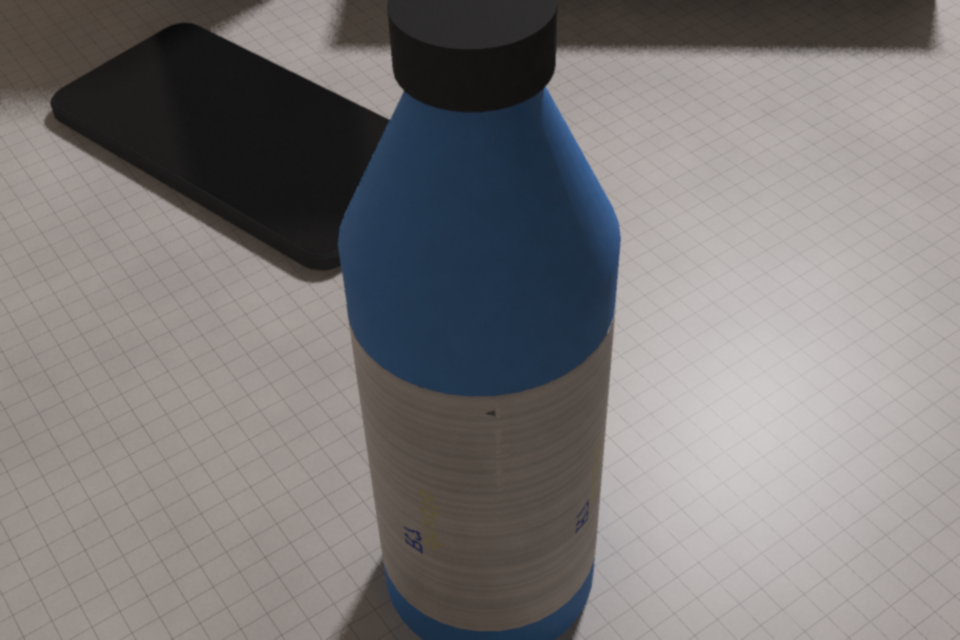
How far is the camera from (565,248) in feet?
0.767

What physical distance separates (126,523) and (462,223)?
182 millimetres

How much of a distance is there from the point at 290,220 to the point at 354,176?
32mm

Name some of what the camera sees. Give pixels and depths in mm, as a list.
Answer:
- bottle (482, 327): 233 mm

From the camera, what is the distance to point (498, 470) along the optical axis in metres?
0.265

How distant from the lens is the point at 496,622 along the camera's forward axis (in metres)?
0.310

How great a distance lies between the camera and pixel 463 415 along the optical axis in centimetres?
25.1

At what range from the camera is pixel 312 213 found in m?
0.439

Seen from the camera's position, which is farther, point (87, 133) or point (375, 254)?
point (87, 133)

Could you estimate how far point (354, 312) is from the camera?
0.252 m

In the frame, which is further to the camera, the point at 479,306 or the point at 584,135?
the point at 584,135

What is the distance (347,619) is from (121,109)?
24.8 centimetres

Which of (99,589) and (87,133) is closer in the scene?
(99,589)

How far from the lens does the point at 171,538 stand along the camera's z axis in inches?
13.89

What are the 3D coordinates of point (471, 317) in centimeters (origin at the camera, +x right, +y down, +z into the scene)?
(-0.2, 0.0, 23.3)

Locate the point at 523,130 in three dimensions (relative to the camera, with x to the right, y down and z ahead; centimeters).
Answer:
(0.8, -3.4, 22.2)

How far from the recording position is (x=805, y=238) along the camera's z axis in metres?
0.436

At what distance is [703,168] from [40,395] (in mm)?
251
